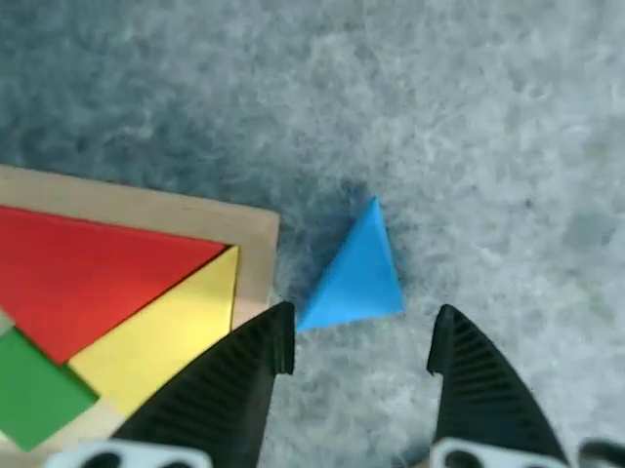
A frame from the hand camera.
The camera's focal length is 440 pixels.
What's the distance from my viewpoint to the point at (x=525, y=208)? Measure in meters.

About 0.125 meters.

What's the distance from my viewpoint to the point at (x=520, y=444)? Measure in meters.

About 0.077 meters.

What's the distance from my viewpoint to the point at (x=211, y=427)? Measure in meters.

About 0.082 meters.

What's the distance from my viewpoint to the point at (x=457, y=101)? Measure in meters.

About 0.117 meters.

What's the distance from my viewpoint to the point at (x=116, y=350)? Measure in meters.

About 0.137 meters.

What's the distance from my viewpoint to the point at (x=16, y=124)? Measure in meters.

About 0.124 meters.

